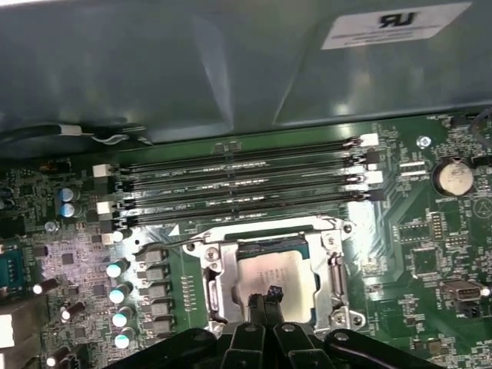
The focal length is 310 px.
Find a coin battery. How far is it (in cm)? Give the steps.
Pixel: (453, 177)
Edges: (432, 176), (473, 176)
Size in pixels = 473 − 432 = 41 px
Real size ≈ 2.3 cm
Distance = focal length × real size ÷ size in pixels = 310 × 2.3 ÷ 41 = 17.4 cm
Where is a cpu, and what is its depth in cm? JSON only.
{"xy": [261, 265], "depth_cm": 17.6}
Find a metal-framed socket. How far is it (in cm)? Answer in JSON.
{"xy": [216, 277], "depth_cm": 17.5}
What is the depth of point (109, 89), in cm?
10.2
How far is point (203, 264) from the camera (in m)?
0.180
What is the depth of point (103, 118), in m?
0.136
